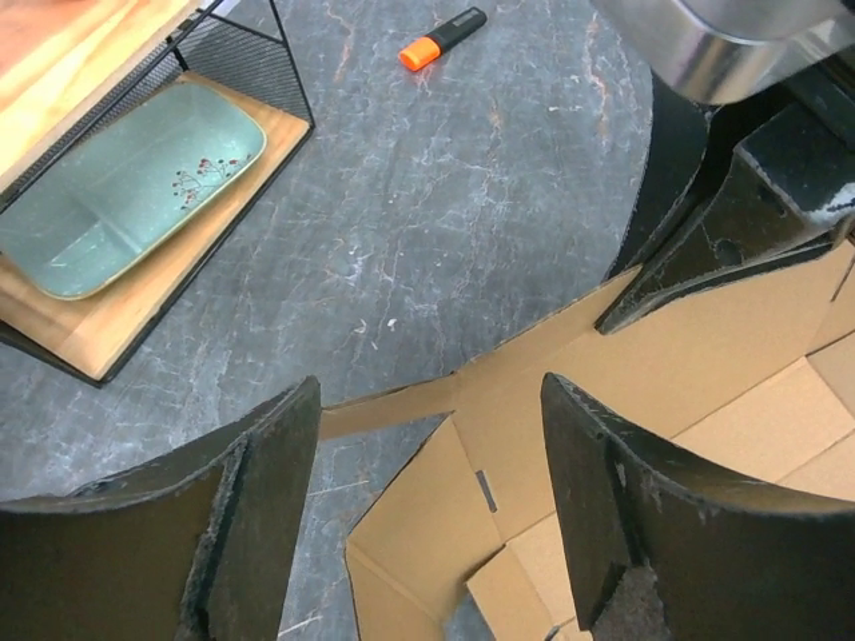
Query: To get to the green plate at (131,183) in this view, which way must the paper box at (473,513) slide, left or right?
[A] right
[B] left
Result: B
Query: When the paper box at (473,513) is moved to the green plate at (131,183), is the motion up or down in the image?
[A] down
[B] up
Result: B
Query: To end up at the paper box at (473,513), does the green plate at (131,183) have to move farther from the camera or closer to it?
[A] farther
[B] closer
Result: B
